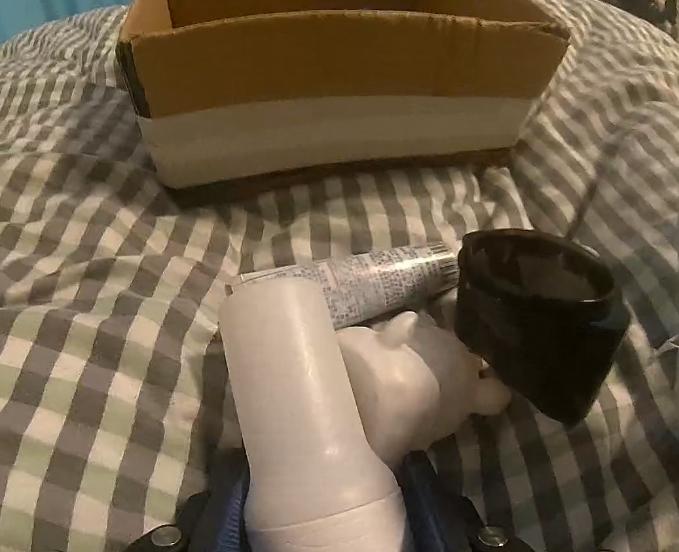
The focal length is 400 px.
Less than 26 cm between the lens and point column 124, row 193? Yes.
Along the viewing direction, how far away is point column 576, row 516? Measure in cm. Approximately 10.2 cm.
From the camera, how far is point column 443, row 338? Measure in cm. Approximately 12.8 cm.
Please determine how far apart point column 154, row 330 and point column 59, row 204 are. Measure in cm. Approximately 9.1 cm.
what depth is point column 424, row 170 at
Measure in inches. Approximately 9.1 in.
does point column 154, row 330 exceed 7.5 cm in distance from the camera Yes.
